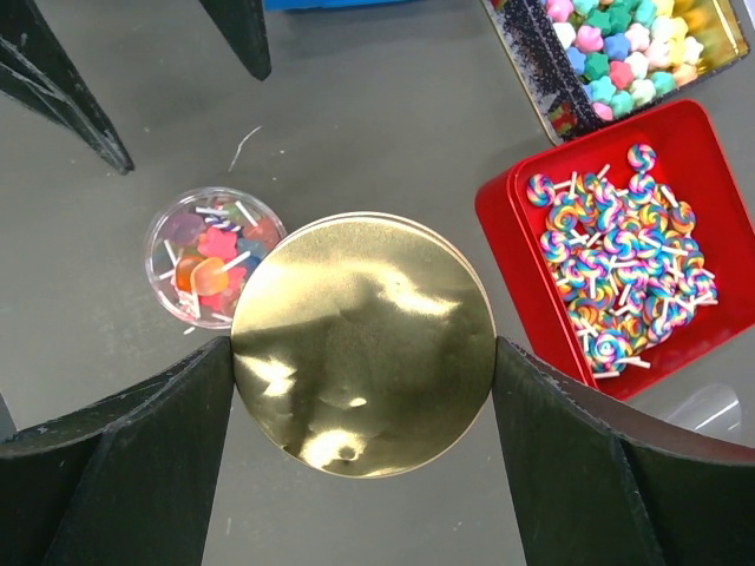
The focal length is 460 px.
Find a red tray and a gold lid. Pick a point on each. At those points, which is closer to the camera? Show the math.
Red tray: pixel (677, 129), depth ≈ 37.6 cm
Gold lid: pixel (362, 335), depth ≈ 14.0 cm
Depths: 14.0 < 37.6
Answer: gold lid
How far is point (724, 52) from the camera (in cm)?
40.1
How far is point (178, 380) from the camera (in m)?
0.105
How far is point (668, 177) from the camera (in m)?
0.401
